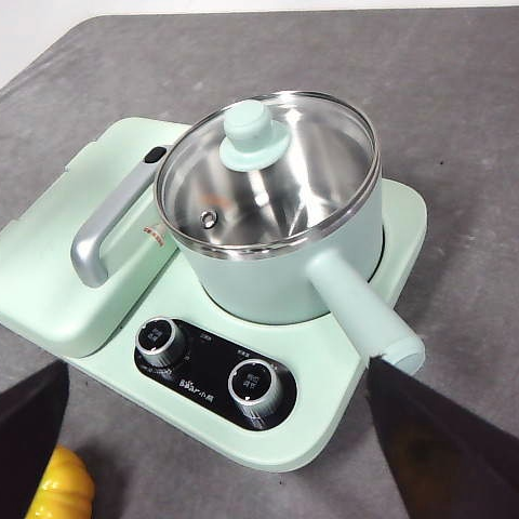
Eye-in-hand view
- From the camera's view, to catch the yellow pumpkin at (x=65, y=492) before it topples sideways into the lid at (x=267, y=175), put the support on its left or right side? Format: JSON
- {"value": "right"}
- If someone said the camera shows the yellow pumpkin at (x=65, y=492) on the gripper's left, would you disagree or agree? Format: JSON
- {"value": "agree"}
